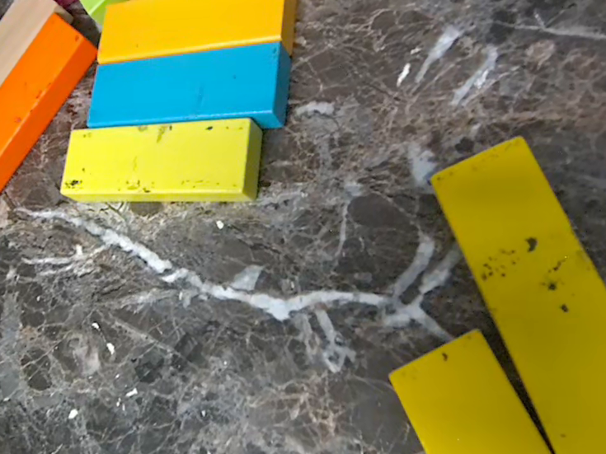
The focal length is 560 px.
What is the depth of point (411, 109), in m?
0.21
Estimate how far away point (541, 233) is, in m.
0.17
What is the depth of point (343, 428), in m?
0.19
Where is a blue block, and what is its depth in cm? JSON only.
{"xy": [216, 85], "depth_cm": 22.7}
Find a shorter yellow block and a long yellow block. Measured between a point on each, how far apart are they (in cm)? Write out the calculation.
Shorter yellow block: pixel (194, 161), depth: about 22.2 cm
Long yellow block: pixel (595, 394), depth: about 14.9 cm
Offset across the image: about 12.8 cm
Depth offset = 22.2 - 14.9 = 7.3 cm
Straight-line distance = sqrt(offset across the image^2 + depth offset^2) = sqrt(12.8^2 + 7.3^2) = 14.7 cm
